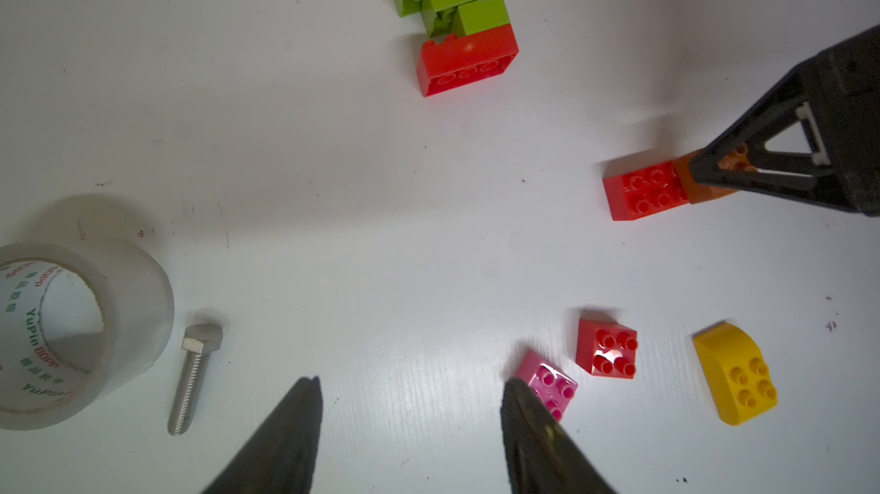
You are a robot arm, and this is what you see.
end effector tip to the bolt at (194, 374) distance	19.1 centimetres
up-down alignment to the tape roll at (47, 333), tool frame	down by 8.1 centimetres
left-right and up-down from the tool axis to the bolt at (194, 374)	left by 14.2 centimetres and down by 9.7 centimetres
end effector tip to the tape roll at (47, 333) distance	27.8 centimetres
